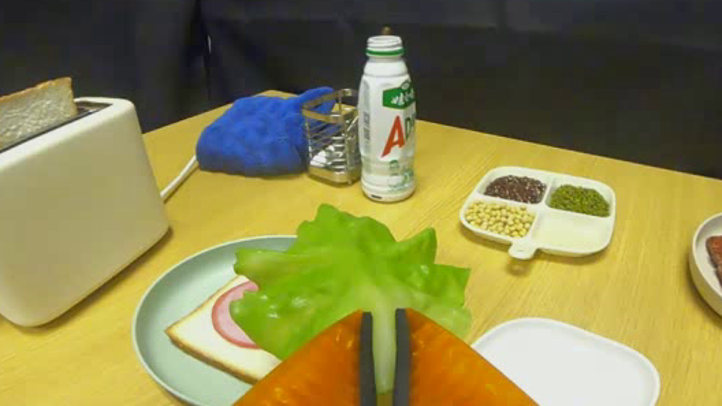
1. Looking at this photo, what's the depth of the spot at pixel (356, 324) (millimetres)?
141
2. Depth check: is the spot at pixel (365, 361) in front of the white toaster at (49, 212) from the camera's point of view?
Yes
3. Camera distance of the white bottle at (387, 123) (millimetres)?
474
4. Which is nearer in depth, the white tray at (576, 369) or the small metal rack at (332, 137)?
white tray
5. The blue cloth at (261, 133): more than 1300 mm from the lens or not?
No
